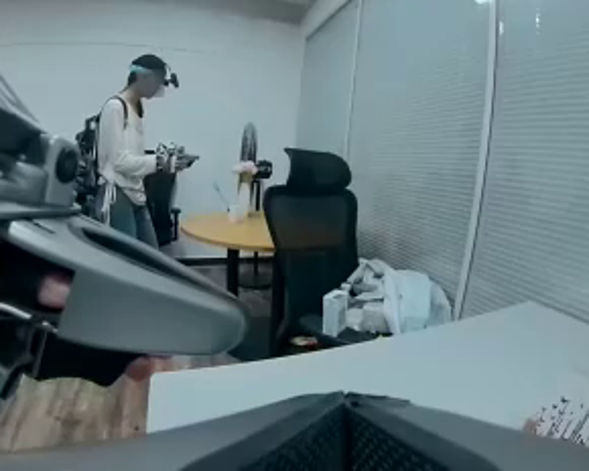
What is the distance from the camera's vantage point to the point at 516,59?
0.793 meters

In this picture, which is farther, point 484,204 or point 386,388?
point 484,204

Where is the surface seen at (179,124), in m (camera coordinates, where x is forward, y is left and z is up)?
(2.877, 1.141, 1.076)

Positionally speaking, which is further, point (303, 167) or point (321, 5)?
point (321, 5)

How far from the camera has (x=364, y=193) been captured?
70.05 inches

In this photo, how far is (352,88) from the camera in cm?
190.8

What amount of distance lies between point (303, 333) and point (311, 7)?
2992mm

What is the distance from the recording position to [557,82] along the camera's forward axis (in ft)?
2.188

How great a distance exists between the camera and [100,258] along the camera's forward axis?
104 millimetres

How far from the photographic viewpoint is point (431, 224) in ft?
4.073

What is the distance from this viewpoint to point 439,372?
465 millimetres

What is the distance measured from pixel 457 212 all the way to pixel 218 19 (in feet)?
9.913

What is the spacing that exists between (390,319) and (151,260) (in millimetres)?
987

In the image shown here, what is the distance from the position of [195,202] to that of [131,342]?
10.235 feet

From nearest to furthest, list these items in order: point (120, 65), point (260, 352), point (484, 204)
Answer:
point (484, 204) < point (260, 352) < point (120, 65)

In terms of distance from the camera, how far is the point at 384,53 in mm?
1541

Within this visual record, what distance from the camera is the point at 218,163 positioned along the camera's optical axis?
3019 millimetres

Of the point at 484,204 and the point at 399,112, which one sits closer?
the point at 484,204

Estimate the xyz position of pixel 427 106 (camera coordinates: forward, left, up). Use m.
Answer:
(1.239, -0.590, 0.593)

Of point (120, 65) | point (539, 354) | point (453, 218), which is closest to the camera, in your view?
point (539, 354)

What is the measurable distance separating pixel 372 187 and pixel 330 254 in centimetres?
64.7

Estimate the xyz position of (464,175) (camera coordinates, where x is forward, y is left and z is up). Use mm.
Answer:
(1060, -653, 238)

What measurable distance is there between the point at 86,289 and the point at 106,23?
11.935 ft
